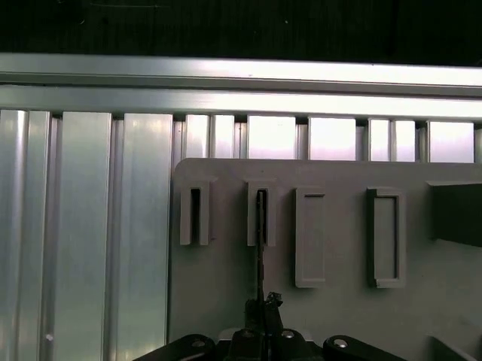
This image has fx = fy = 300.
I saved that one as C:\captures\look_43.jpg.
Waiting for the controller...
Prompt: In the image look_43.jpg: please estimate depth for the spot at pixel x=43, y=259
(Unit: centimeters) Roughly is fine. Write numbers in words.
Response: Nineteen centimetres

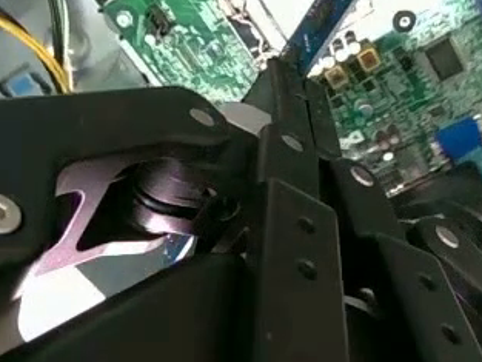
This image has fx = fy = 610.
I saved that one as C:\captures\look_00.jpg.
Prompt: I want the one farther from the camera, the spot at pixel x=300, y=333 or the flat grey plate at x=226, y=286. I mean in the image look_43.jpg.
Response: The flat grey plate at x=226, y=286

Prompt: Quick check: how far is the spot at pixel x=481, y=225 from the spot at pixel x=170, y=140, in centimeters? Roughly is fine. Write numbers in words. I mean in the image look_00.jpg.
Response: Nineteen centimetres

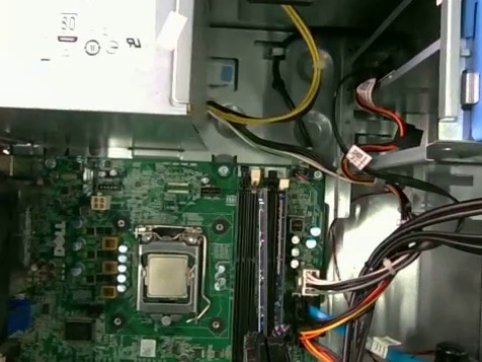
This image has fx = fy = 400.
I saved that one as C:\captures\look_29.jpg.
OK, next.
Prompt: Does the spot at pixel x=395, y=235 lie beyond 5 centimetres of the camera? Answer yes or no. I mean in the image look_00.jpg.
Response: Yes

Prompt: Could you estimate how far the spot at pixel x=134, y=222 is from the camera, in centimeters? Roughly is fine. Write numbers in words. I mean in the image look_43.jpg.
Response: Nineteen centimetres

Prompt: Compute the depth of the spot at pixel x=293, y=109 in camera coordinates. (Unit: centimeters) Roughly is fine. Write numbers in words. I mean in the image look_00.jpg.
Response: Fifteen centimetres

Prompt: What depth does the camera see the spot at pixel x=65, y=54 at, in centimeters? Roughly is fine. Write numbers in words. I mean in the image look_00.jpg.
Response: Thirty-one centimetres

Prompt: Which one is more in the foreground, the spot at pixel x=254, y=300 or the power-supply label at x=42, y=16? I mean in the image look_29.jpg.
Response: The power-supply label at x=42, y=16

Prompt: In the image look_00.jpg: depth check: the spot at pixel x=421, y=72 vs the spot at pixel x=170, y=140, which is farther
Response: The spot at pixel x=421, y=72

